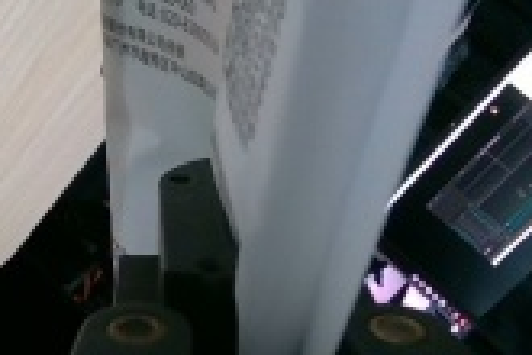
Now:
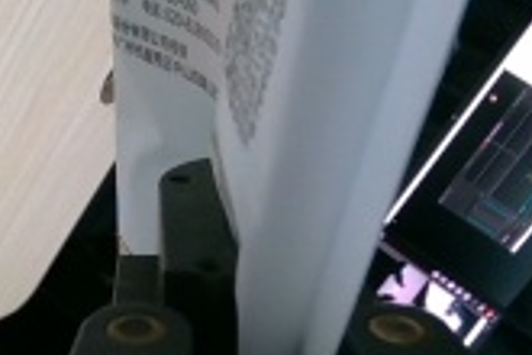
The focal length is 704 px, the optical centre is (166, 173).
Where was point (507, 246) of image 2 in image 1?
[489, 258]
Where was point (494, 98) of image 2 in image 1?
[495, 110]
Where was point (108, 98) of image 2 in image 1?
[108, 72]
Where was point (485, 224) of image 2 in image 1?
[469, 234]
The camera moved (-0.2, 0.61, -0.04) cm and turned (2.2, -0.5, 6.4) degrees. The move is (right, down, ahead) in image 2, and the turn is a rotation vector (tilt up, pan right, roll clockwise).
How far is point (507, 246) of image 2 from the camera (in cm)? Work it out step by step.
Same point in image 1: (489, 258)
Lens distortion: small
Without the rotation = (489, 258) rotated by (-2.2, 0.5, -6.4) degrees = (507, 249)
Parallax in y = 249 - 246 = 3 px, too small to triangulate
Depth: about 139.1 cm
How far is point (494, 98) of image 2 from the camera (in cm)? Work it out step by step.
Same point in image 1: (495, 110)
Lens distortion: small
Without the rotation = (495, 110) rotated by (-2.2, 0.5, -6.4) degrees = (494, 100)
Parallax in y = 100 - 98 = 2 px, too small to triangulate
Depth: about 136.8 cm
